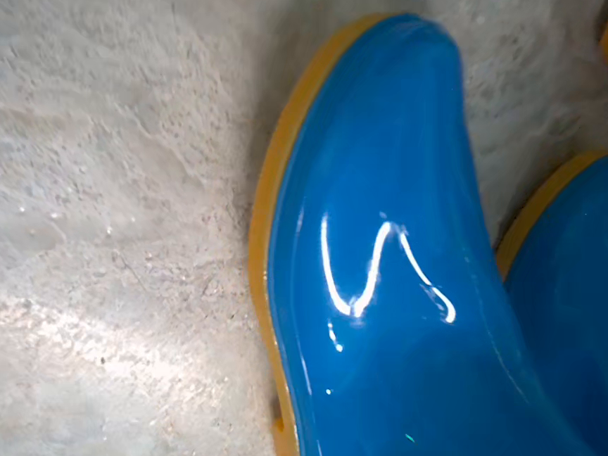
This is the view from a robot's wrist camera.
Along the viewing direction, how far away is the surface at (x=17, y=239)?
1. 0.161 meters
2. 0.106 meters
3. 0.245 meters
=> 1
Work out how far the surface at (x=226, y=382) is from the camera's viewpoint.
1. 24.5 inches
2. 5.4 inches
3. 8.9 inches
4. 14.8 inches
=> 3
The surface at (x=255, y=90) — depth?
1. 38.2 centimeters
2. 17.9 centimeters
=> 2
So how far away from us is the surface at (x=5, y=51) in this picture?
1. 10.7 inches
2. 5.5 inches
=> 2
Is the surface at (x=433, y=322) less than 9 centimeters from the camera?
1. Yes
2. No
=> 2
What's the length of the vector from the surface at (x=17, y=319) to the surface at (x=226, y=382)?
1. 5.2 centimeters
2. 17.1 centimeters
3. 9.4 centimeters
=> 3
